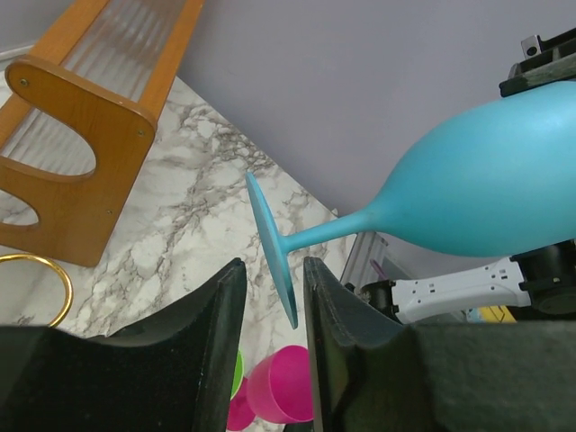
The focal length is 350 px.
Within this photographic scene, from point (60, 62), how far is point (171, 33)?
0.141 metres

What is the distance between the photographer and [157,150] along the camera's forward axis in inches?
26.17

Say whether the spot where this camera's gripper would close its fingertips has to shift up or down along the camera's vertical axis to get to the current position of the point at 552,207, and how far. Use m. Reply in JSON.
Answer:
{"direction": "up", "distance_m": 0.024}

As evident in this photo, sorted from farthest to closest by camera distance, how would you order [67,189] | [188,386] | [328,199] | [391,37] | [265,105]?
[328,199], [265,105], [391,37], [67,189], [188,386]

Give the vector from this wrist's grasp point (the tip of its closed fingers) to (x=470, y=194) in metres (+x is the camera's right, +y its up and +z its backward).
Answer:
(0.087, 0.030, -0.007)

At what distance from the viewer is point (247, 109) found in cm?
84.0

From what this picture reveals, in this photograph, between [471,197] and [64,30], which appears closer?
[471,197]

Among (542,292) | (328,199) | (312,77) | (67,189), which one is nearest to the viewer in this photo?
(67,189)

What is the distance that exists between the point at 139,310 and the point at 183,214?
187mm

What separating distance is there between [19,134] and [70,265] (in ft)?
0.704

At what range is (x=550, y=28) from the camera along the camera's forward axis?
563 millimetres

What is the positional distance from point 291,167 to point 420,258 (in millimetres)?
414

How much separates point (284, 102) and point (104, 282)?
0.528 m

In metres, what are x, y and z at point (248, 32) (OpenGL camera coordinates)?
(-0.089, 0.393, -0.733)

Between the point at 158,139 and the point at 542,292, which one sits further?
the point at 158,139

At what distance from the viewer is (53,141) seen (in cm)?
54.3

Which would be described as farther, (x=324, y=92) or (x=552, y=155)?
(x=324, y=92)

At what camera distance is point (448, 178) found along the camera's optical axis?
158 mm

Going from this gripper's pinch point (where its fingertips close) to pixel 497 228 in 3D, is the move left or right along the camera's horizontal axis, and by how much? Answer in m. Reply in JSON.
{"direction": "right", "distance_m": 0.101}

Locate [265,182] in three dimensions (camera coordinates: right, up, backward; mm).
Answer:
(-57, 86, -794)

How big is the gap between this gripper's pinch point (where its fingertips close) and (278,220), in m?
0.608

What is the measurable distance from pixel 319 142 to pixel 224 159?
0.745ft

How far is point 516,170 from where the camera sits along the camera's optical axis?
0.151m

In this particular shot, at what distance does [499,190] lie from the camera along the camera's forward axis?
0.153 metres

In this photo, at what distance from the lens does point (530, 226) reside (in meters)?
0.159

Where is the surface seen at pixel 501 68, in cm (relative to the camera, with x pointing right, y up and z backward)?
(37.2, 26.8, -61.6)

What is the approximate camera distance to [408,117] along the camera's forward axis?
72.2cm
